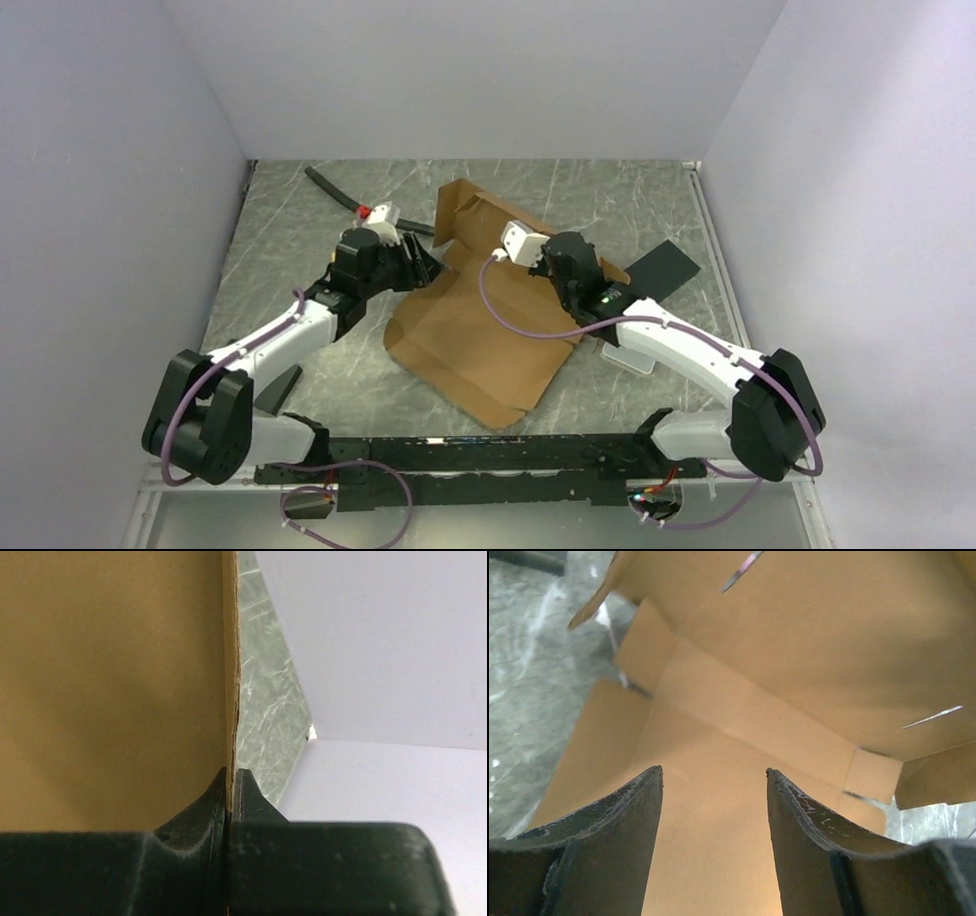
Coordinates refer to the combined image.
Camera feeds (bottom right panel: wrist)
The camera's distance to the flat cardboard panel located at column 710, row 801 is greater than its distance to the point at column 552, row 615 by 5.5 cm.
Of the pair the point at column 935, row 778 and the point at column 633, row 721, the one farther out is the point at column 935, row 778.
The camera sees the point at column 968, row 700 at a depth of 31.3 cm.
